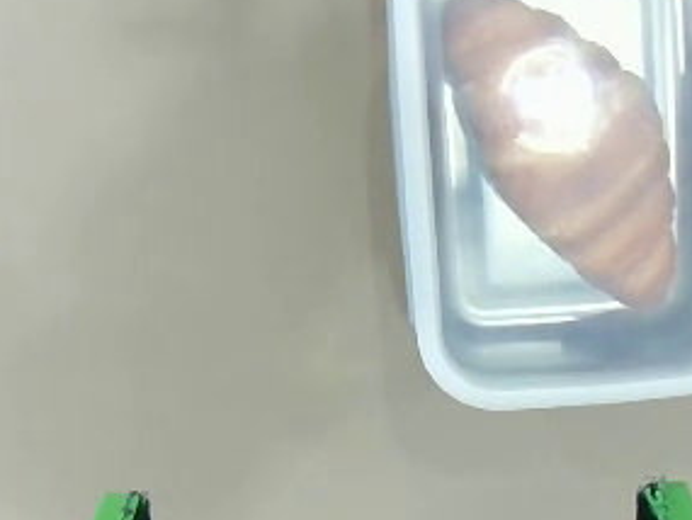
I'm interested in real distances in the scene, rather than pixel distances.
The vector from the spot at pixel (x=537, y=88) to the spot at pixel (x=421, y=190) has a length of 2.3 inches.
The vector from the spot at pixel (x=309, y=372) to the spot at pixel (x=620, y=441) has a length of 5.8 inches.
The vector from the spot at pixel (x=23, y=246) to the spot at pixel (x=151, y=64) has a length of 4.1 inches.
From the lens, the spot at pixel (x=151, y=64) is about 14.2 inches away.
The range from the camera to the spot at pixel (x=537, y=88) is 12.2 inches.
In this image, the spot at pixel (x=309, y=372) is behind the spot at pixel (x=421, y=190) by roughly 2.3 inches.
